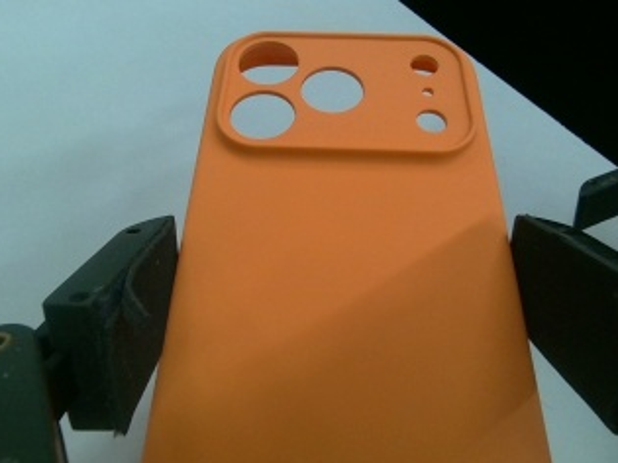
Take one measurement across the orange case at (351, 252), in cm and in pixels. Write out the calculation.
Real span ≈ 6.5 cm
Edges: (181, 252), (509, 252)
Span in the image = 509 - 181 = 328 px
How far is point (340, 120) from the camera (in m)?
0.10
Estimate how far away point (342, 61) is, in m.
0.10
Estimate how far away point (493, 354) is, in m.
0.07
